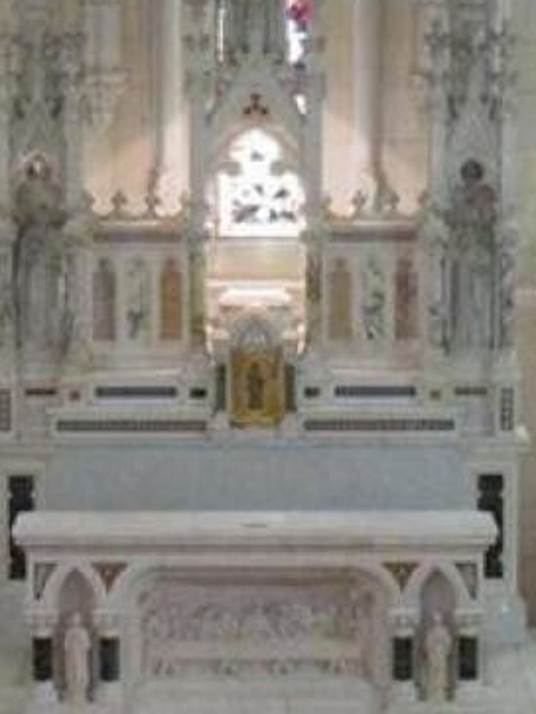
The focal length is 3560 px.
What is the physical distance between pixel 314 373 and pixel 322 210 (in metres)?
1.11

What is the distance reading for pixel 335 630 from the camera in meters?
23.0

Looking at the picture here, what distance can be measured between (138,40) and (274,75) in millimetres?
2605

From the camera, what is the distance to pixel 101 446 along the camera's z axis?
2407 cm

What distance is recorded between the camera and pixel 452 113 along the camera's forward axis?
24.2 metres

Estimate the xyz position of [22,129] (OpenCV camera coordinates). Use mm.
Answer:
(-1658, -1537, 24029)

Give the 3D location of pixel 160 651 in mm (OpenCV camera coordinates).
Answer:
(-689, 1889, 22902)

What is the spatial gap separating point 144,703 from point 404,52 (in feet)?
19.5

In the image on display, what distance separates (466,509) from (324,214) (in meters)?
2.21

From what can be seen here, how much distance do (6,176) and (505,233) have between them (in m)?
3.53

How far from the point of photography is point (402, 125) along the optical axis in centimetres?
2632

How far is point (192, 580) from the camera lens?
75.2 feet

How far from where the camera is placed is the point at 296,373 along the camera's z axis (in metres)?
24.0

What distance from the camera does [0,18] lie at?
1032 inches

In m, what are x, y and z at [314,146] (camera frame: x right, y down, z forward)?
(0.31, -1.41, 23.99)

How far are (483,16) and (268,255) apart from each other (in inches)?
93.8

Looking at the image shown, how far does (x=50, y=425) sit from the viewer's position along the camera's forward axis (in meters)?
24.1

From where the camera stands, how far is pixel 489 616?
24.5 metres
